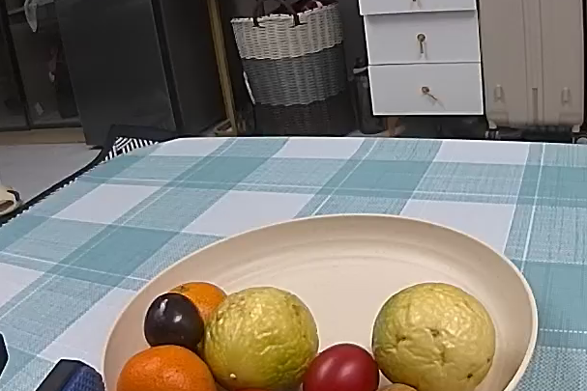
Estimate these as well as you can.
Quick check: width of the green-yellow fruit seen at (432, 338)? (Unit: cm)
=> 5.0
Nearer to camera: the plate seen at (341, 264), or the green-yellow fruit seen at (432, 338)?
=> green-yellow fruit
In the actual world, the green-yellow fruit seen at (432, 338) is how far from the plate seen at (341, 264)? (Unit: cm)
=> 13.8
